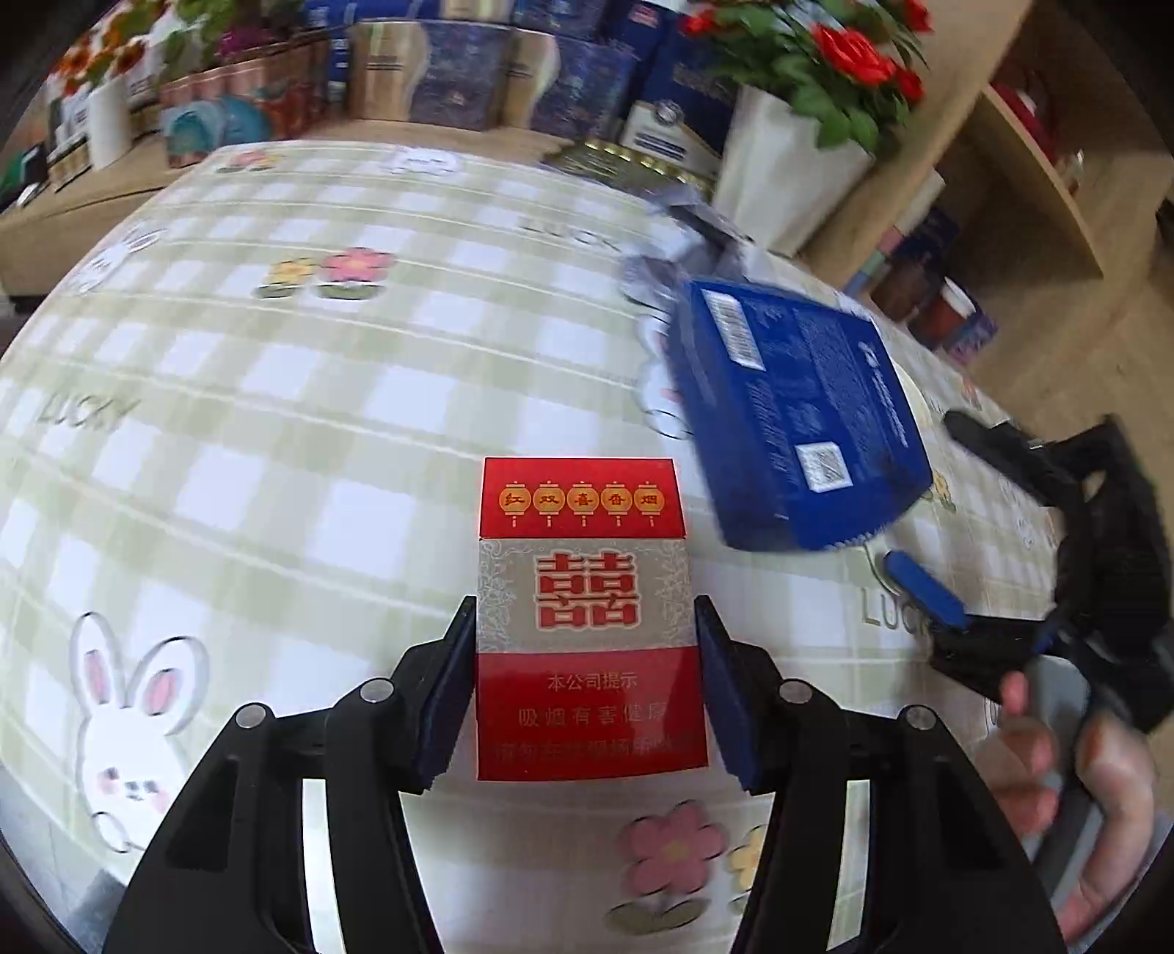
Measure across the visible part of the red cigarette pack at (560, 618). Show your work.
Actual size ≈ 5.2 cm
Edges: (478, 620), (693, 617)
Size in pixels = √((693 − 478)² + (620 − 617)²) = 215 px
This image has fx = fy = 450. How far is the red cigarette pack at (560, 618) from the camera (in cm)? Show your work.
Depth = focal length × actual size ÷ size in pixels = 450 × 5.2 ÷ 215 = 10.9 cm
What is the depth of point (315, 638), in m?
0.123
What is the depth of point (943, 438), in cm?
33.9
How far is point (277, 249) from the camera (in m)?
0.207
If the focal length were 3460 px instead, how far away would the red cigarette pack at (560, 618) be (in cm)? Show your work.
Depth = focal length × actual size ÷ size in pixels = 3460 × 5.2 ÷ 215 = 83.7 cm
